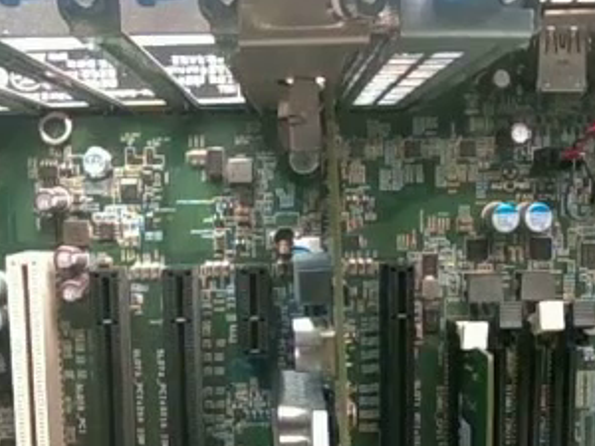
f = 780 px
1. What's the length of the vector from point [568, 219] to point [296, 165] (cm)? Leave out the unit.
8.1
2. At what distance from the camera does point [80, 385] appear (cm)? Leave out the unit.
22.4
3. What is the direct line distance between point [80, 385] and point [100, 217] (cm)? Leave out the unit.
4.9
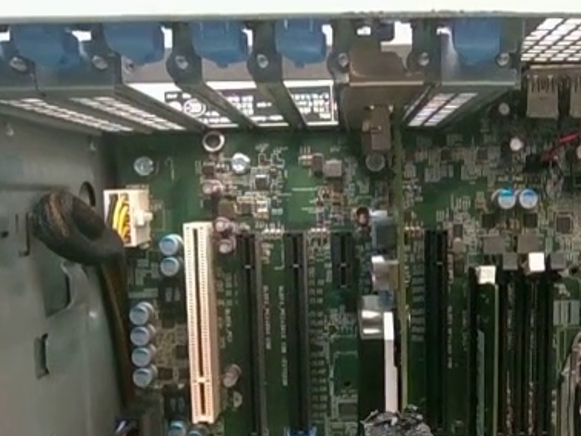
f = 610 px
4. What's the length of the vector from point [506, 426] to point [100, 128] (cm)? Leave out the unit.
21.2
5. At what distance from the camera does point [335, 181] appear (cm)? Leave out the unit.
26.5
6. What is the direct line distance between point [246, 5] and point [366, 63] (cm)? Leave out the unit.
4.7
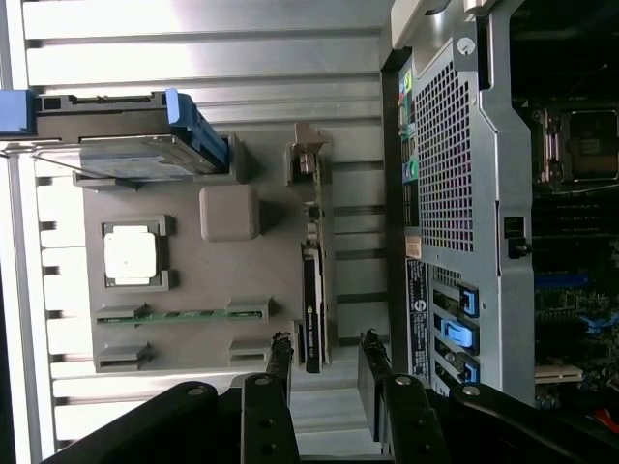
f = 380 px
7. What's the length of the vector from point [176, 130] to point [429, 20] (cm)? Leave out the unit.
18.2
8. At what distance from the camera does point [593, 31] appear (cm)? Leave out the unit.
31.5
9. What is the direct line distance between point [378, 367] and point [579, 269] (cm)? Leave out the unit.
30.1
